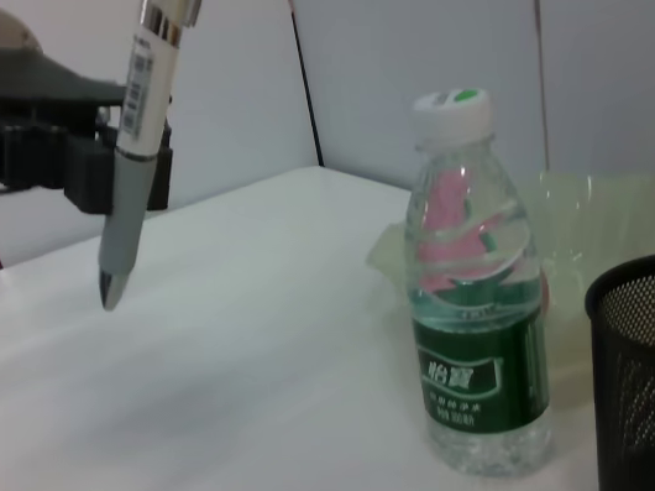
Input: Moving the upright bottle seen at 477,303 which way, left or right, would make it less off-centre in the picture?
Output: left
Input: If the upright bottle seen at 477,303 were pushed sideways toward the image's nearest edge, would it go right or left?
Output: right
